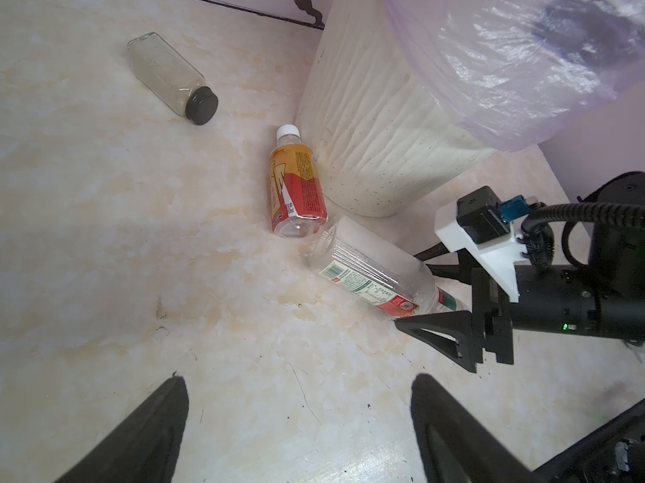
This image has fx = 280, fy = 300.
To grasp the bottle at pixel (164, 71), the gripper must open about 5.2cm.
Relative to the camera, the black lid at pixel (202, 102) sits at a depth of 32.8cm.
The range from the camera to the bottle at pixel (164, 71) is 32.2cm.
